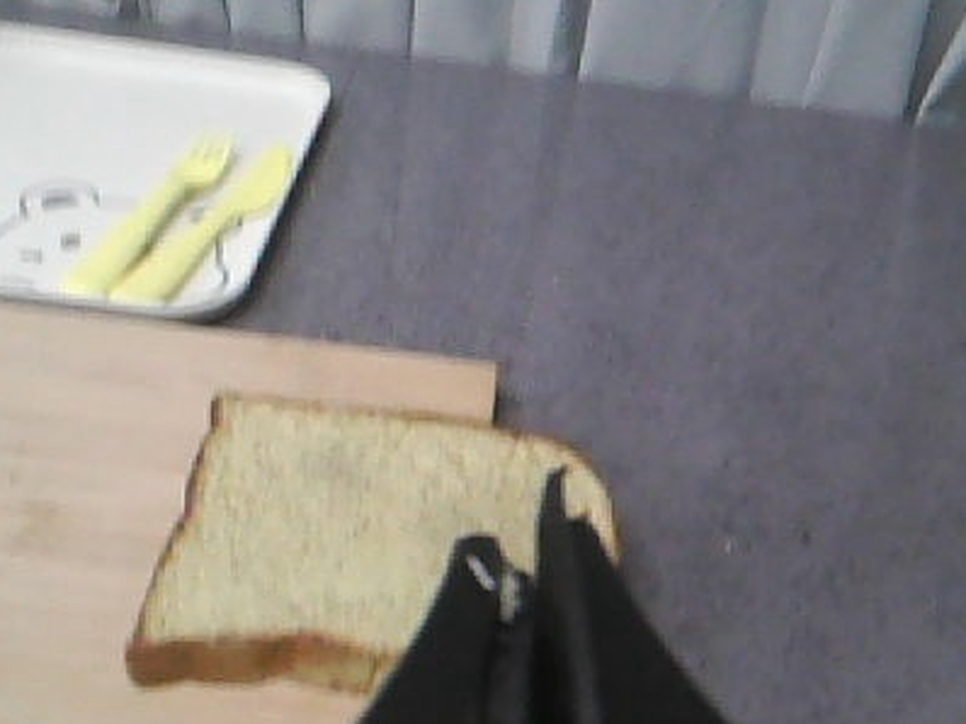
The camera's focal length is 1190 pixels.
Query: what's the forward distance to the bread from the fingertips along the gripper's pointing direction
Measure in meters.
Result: 0.216 meters
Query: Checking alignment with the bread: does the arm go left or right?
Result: left
